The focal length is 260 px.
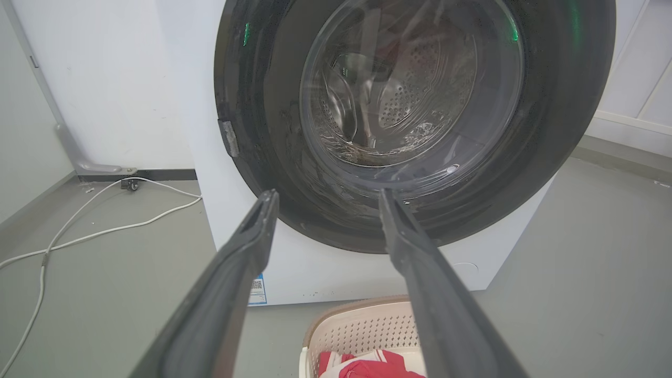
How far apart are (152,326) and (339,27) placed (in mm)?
708

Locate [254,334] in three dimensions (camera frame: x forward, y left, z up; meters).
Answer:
(0.554, 0.175, -0.333)

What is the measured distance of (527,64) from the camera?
0.327 m

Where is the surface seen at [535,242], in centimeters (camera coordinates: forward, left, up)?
(81.4, -64.6, -19.7)

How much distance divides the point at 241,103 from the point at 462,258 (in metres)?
0.533

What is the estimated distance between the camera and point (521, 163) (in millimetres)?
394

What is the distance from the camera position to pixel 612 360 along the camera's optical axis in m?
0.505

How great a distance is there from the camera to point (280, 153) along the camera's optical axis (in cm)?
35.9

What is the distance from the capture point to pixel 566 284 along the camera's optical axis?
26.67 inches

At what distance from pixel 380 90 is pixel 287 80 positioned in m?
0.156

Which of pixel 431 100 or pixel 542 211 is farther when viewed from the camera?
pixel 542 211

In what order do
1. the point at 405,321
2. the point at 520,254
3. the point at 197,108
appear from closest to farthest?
the point at 197,108, the point at 405,321, the point at 520,254

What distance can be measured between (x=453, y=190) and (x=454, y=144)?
79 millimetres

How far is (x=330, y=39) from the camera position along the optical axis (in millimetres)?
323

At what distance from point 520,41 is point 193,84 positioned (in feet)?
1.359

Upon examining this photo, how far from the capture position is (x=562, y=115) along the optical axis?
1.144 ft

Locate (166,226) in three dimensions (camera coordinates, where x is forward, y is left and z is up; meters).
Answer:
(0.847, 0.561, -0.150)

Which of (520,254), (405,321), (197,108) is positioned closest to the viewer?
(197,108)

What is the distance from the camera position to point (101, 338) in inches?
20.99

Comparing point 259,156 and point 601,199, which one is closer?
point 259,156

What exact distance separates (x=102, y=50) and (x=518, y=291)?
1.397m

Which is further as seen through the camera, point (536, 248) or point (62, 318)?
point (536, 248)

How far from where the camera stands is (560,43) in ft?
0.984
